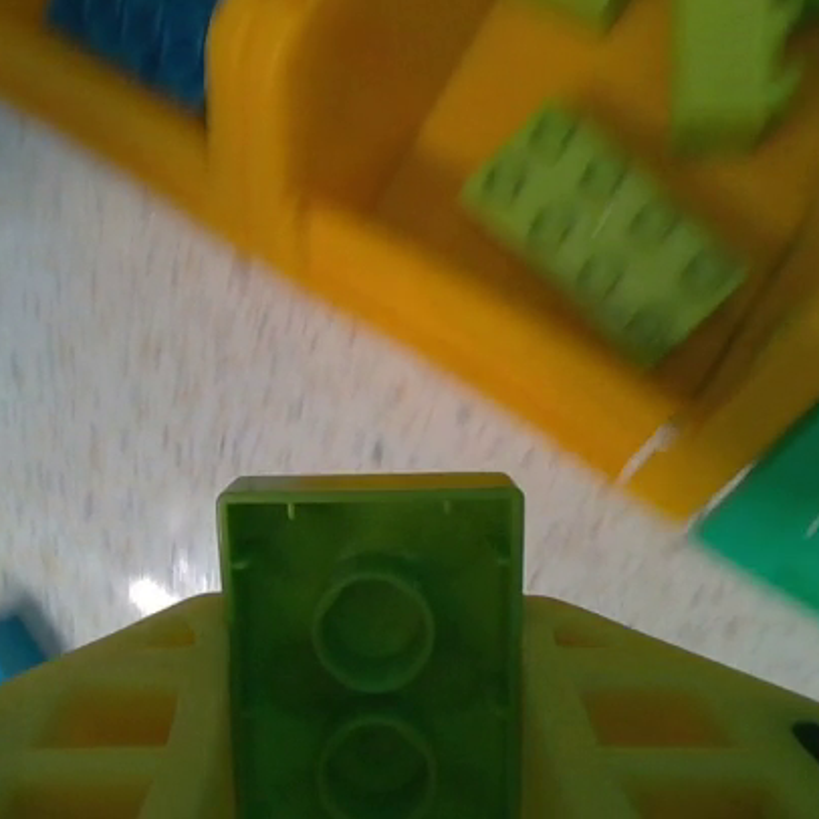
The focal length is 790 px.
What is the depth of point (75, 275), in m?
0.26
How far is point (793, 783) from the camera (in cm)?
5.5
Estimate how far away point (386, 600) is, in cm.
7.5
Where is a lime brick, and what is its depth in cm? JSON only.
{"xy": [581, 212], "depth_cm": 18.6}
